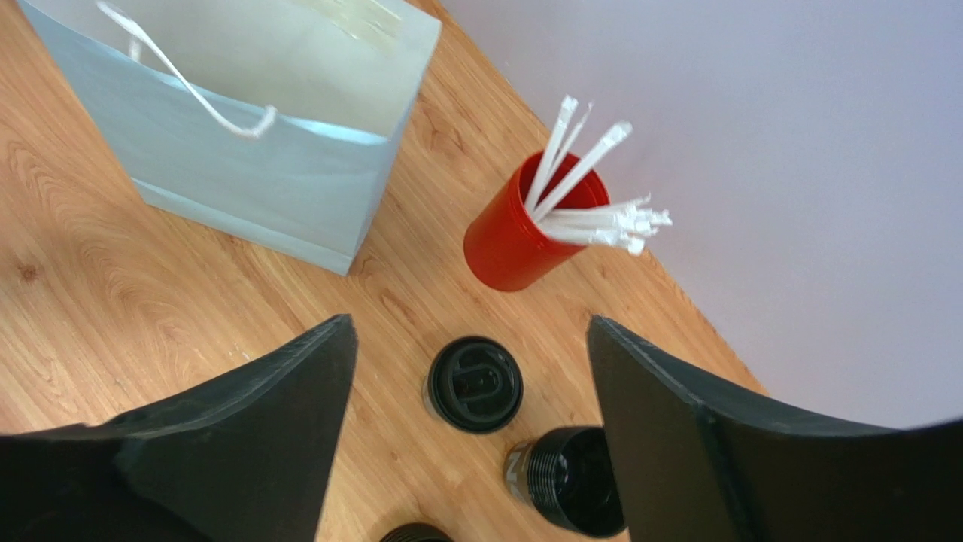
**Question:** Given the gripper's current pointing direction, how far ahead of the fingertips is the lidded takeout coffee?
**Answer:** 11.3cm

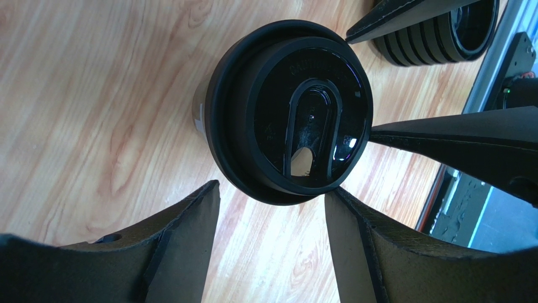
**Question:** Given the gripper's current pointing direction, how far ahead of the fingertips is the black lidded cup at <291, 114>?
**Answer:** 0.6cm

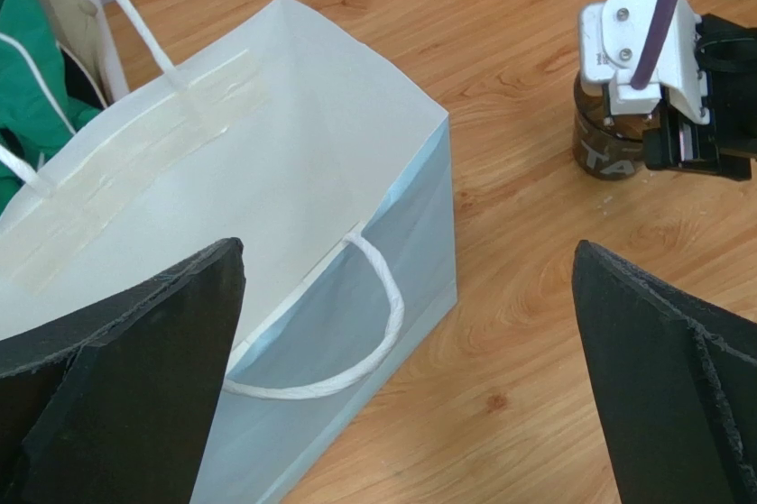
**Question:** Given the gripper's current pointing direction, how far ahead of the fingertips is the white paper bag at <272, 125>?
**Answer:** 15.9cm

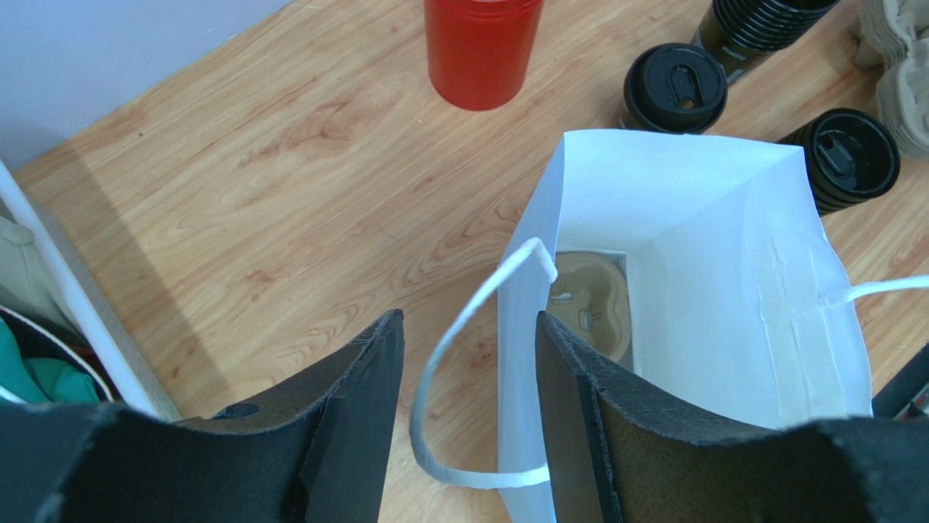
**Question:** Given the gripper's current pointing direction, how far ahead of the fingertips is the red cup at <481, 49>?
**Answer:** 32.0cm

